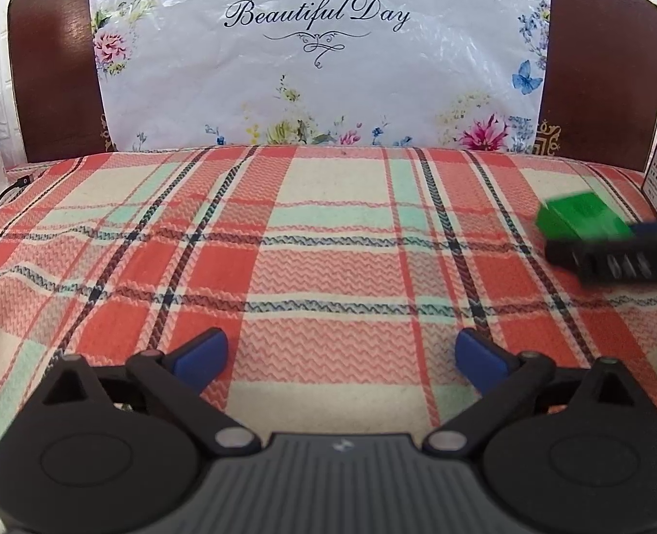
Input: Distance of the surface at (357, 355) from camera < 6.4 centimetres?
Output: No.
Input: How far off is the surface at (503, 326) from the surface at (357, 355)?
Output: Roughly 6.9 centimetres.
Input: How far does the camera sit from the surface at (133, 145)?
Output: Roughly 34.2 centimetres.
